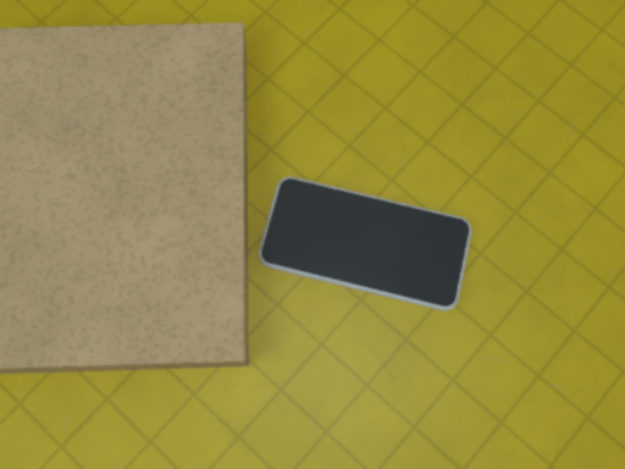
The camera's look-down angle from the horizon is 74°.
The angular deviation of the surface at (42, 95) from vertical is 90°.
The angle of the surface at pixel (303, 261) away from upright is 90°.
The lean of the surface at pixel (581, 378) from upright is 90°.
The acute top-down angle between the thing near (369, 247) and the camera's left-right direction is 14°.
